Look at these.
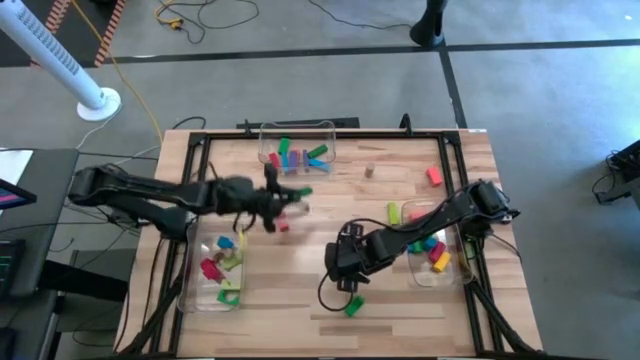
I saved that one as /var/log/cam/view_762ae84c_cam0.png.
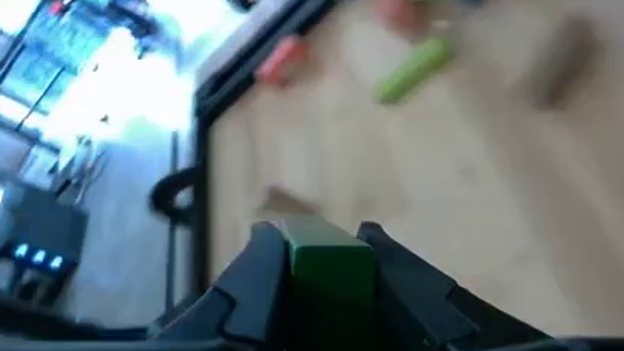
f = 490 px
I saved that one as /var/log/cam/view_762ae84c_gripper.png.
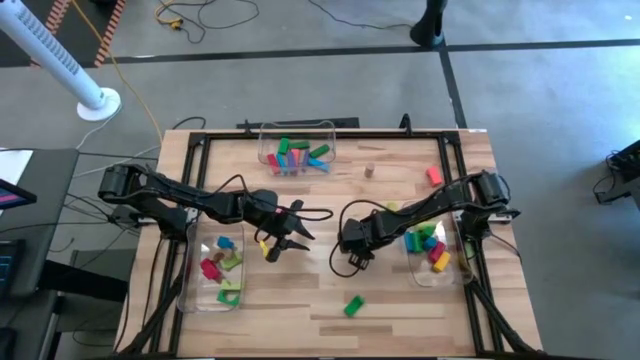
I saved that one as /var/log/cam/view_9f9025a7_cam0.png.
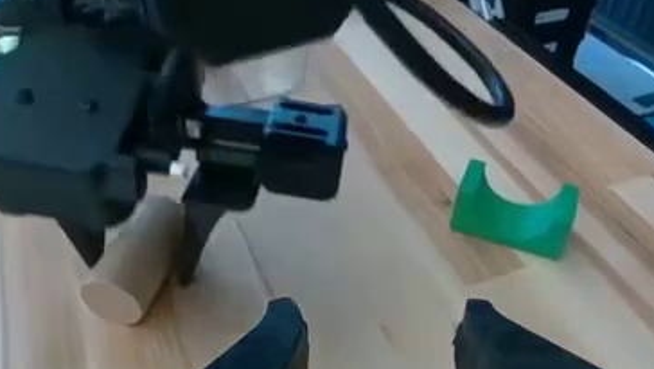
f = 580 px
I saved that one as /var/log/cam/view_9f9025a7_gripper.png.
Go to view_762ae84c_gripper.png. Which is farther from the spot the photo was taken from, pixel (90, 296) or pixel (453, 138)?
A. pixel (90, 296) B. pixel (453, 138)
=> A
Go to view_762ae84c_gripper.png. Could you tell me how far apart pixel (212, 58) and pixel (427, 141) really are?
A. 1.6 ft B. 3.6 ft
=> A
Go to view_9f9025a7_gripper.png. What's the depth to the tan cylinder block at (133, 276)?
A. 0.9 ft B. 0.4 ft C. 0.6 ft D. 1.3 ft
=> A
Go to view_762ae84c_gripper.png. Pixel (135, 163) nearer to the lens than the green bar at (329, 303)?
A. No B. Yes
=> A
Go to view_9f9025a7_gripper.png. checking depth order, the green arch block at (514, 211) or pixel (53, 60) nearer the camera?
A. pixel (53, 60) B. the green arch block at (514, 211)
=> A
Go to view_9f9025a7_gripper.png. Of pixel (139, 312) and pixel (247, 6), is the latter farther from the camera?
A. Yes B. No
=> B
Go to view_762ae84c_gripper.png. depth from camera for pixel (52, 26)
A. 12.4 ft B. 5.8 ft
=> A
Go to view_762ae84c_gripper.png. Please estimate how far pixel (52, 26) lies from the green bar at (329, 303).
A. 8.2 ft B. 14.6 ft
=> B
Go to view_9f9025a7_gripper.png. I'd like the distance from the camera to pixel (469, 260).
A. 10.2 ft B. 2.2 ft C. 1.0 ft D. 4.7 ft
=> C
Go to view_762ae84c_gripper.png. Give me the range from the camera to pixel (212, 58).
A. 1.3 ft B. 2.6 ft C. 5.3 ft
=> B
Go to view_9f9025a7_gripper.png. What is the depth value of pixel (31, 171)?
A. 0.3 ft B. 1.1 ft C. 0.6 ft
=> C
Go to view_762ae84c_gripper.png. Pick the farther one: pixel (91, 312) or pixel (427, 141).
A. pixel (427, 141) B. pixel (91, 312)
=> B
